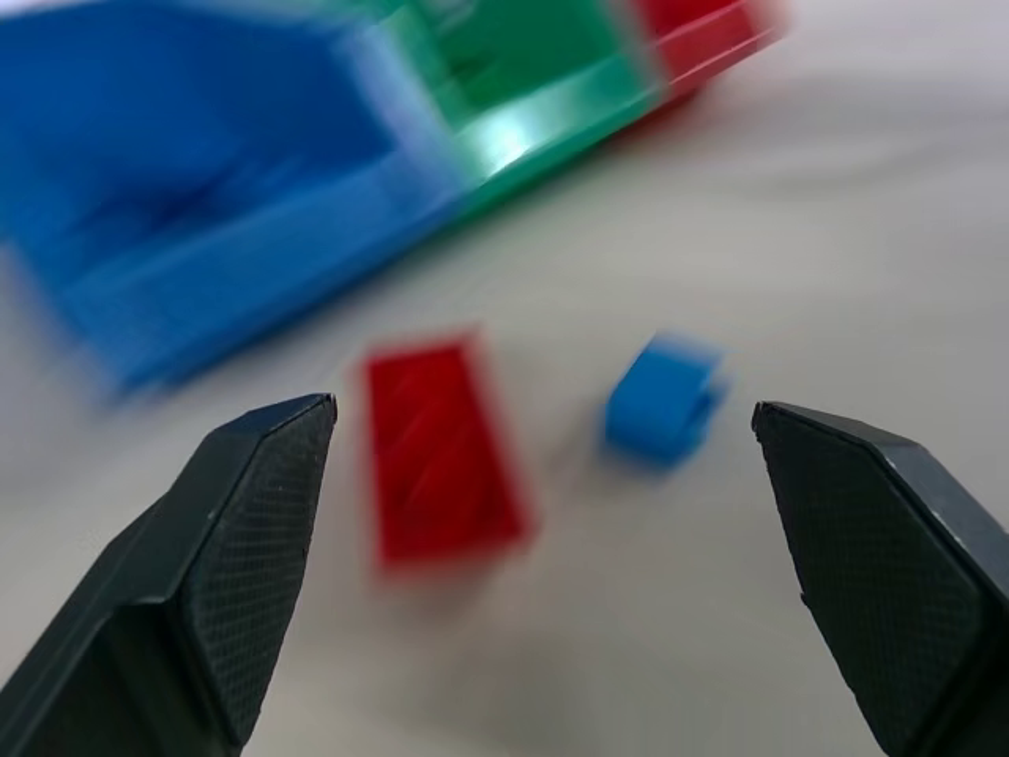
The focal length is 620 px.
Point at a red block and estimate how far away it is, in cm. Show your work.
Pixel: (445, 453)
Opposite edges: (370, 460), (508, 448)
Apparent span = √((508 - 370)² + (460 - 448)²) = 139 px
Real span ≈ 3.1 cm
Depth = focal length · real span / apparent span = 620 · 3.1 / 139 = 13.8 cm
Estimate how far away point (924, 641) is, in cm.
6.3
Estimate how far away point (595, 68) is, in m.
0.25
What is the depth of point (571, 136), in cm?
24.1
